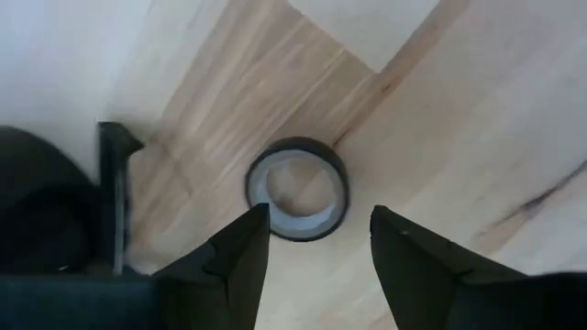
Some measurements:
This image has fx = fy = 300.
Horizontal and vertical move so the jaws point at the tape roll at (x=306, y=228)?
0.2 inches left and 0.6 inches down.
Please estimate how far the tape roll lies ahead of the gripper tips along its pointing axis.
0.7 inches.
